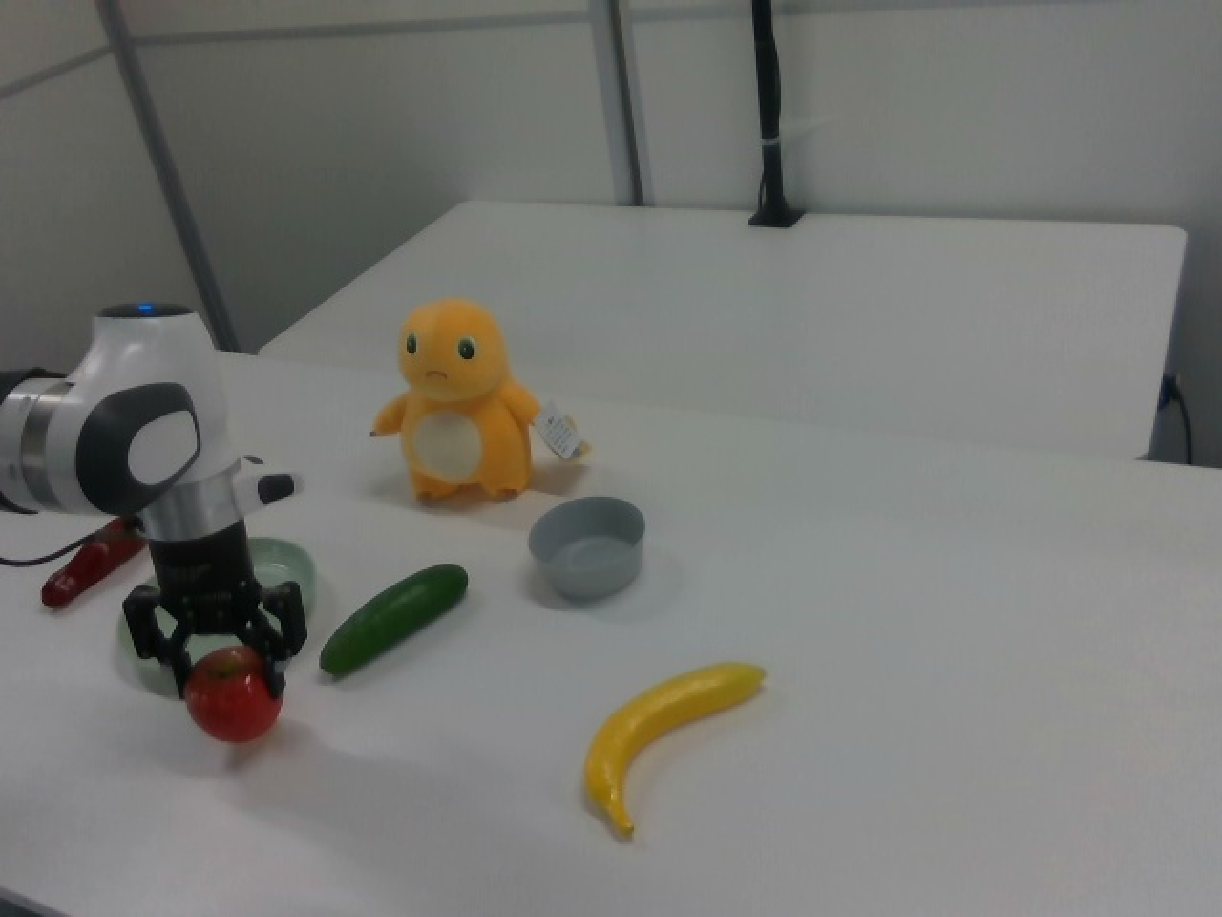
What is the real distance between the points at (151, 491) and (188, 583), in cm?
13.2
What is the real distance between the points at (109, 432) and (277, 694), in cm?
31.7
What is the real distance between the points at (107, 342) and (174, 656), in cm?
29.7
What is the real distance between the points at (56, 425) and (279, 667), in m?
0.307
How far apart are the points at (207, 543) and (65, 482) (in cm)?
15.6
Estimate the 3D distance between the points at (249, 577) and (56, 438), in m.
0.228
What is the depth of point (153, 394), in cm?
82.1
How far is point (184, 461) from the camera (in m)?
0.841
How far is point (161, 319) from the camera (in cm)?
84.6
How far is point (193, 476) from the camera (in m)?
0.890
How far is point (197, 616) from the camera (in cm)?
96.8
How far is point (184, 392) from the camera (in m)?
0.852
